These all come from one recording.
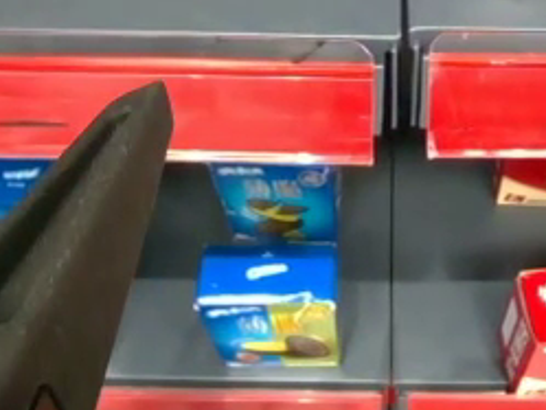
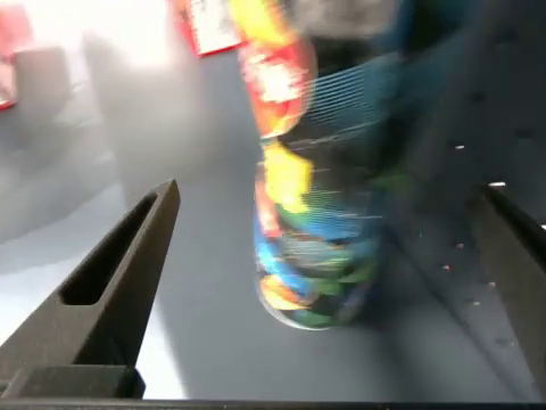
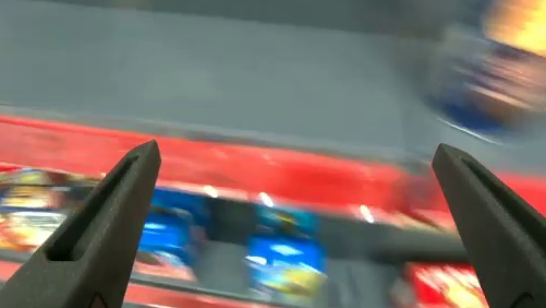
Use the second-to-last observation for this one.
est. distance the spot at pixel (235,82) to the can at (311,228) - 29.1 centimeters
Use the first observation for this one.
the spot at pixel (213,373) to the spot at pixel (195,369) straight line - 1.5 centimeters
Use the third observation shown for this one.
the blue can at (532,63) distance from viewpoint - 23.1 centimeters
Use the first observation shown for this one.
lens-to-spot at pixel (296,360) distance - 59.3 centimeters
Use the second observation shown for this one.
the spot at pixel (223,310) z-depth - 23.4 centimeters
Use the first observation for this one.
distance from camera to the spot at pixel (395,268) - 64.4 centimeters
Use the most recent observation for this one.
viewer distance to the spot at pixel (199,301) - 57.7 centimeters
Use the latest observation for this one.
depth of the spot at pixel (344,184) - 27.3 centimeters
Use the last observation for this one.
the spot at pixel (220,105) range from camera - 28.5 centimeters
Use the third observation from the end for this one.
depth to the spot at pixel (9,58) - 27.6 centimeters
